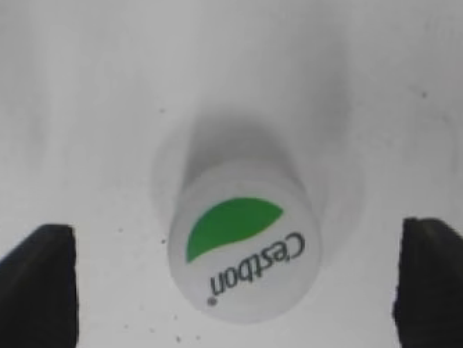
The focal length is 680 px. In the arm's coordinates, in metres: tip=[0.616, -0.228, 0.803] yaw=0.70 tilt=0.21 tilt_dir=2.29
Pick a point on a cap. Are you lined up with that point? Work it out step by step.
Cap: at (243, 251)
Where the gripper would land: (241, 252)
Offset right in the picture ≈ 0.001 m
Offset up in the picture ≈ 0.001 m
Picture right, in the arm's axes = (cos(yaw), sin(yaw)) = (cos(0.70), sin(0.70)) = (0.765, 0.644)
Picture up, in the arm's axes = (-sin(yaw), cos(yaw)) = (-0.644, 0.765)
Move = offset right × picture right + offset up × picture up = 0.001 × (0.765, 0.644) + 0.001 × (-0.644, 0.765) = (0.000, 0.001) m
Target = tip + move = (0.616, -0.228) + (0.000, 0.001) = (0.616, -0.227) m
Length of the move = √(0.000² + 0.001²) = 0.001 m
Lined up (within 0.02 m)? 0.001 < 0.02, so yes
